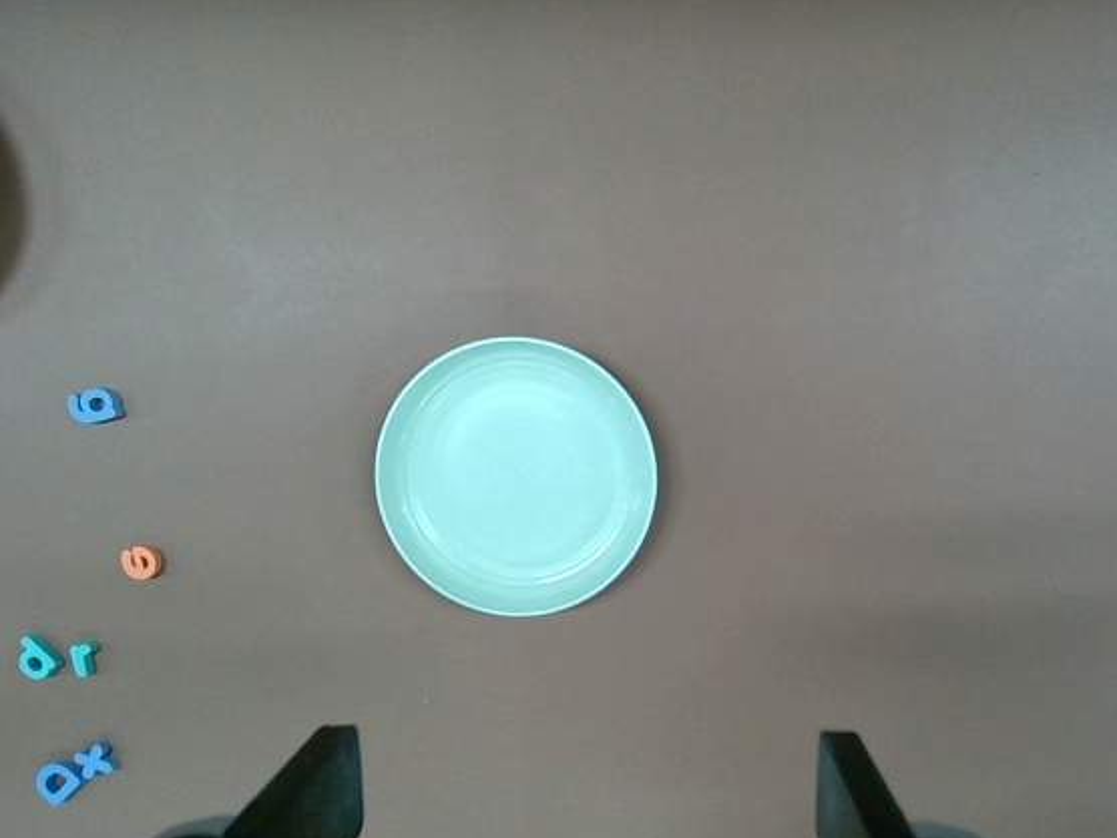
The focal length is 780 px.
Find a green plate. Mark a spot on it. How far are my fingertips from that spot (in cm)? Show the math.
Where the fingertips would meet: at (596, 748), depth ≈ 16.4 cm
Green plate: at (515, 477), depth ≈ 56.7 cm
Ahead = object depth − fingertip depth = 56.7 − 16.4 = 40.3 cm
Right of the fingertips ≈ -8.6 cm
Down from the fingertips ≈ -5.1 cm
Straight-line distance = √(ahead² + right² + down²) = √(40.3² + (-8.6)² + (-5.1)²) = 41.5 cm
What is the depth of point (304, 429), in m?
0.570
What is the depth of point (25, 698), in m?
0.601
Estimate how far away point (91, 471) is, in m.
0.577
